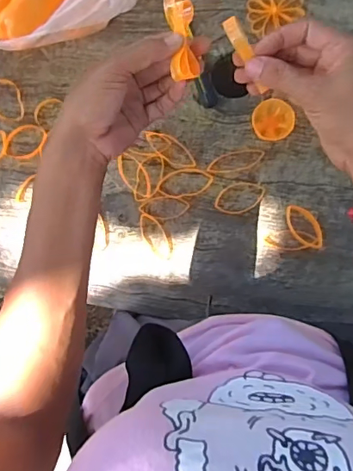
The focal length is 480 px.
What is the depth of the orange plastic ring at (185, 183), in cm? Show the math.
Edge pixels: (161, 183), (213, 181)
Actual size ≈ 6.5 cm
Size in the image = √((213 − 161)² + (183 − 181)²) = 52 px
Depth = focal length × actual size ÷ size in the image = 480 × 6.5 ÷ 52 = 60.0 cm
